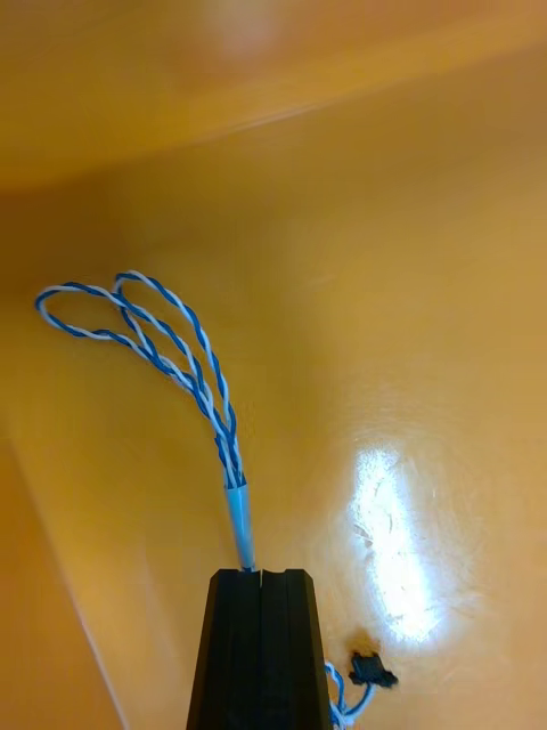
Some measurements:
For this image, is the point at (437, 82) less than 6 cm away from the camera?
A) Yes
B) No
B
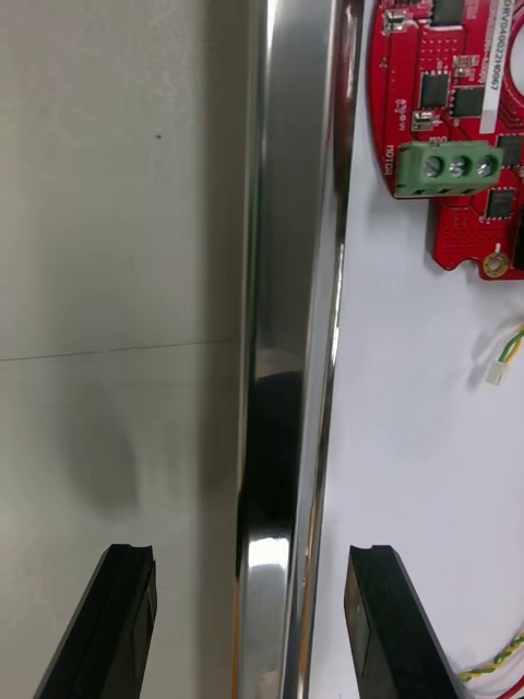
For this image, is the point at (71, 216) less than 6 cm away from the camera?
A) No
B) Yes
A
